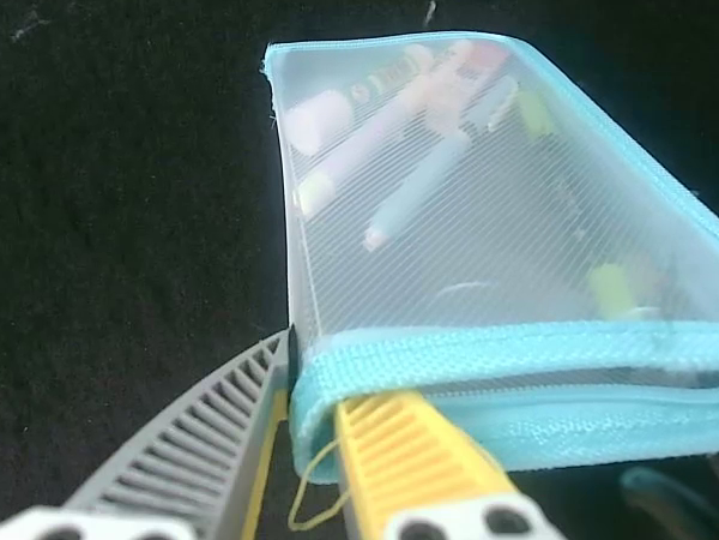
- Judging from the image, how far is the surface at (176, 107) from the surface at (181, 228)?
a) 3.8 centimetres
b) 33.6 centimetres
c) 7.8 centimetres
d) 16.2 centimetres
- c)
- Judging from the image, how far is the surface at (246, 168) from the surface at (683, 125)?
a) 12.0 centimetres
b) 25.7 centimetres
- b)
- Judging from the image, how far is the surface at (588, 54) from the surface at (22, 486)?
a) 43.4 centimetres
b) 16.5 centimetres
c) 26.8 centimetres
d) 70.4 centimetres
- a)
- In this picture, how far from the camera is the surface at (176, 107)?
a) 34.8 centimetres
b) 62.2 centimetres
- a)
